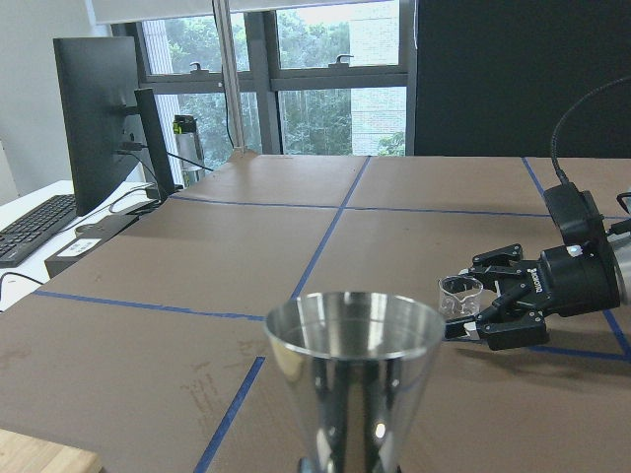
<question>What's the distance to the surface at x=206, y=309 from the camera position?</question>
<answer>approx. 0.626 m</answer>
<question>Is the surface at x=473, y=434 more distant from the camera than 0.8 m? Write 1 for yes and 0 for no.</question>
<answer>0</answer>
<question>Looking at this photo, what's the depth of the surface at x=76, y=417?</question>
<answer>approx. 0.460 m</answer>
